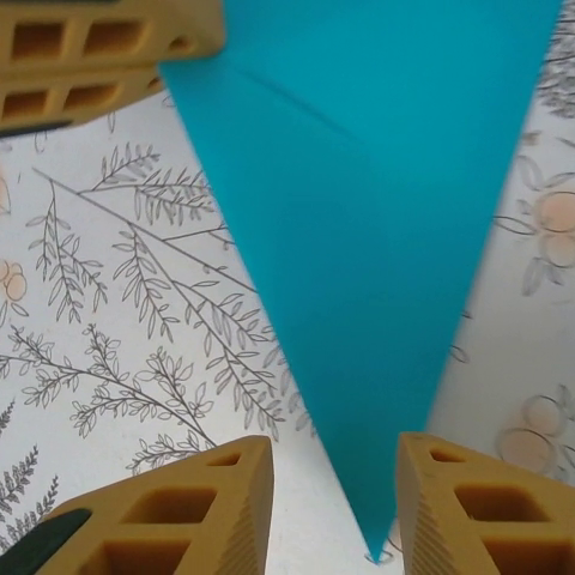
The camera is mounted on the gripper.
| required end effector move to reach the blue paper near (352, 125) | right 0.5 cm; up 5.5 cm; forward 6.0 cm |
